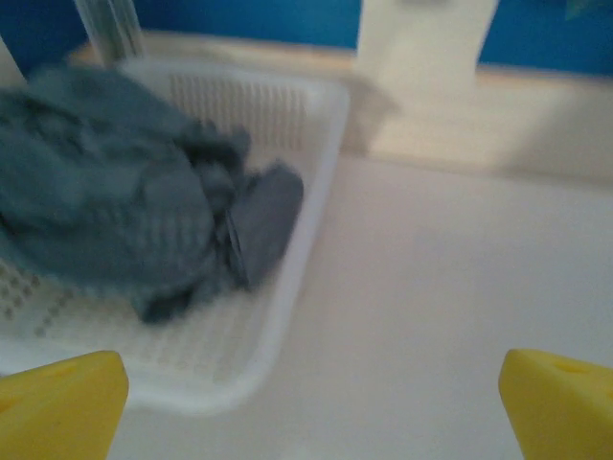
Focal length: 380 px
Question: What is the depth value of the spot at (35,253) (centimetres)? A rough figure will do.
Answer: The camera is 28 cm from the spot at (35,253).

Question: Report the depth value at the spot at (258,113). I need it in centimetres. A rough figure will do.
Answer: Around 44 cm.

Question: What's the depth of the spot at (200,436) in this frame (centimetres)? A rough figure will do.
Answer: The spot at (200,436) sits about 27 cm away.

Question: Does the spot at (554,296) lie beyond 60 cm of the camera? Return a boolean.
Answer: False

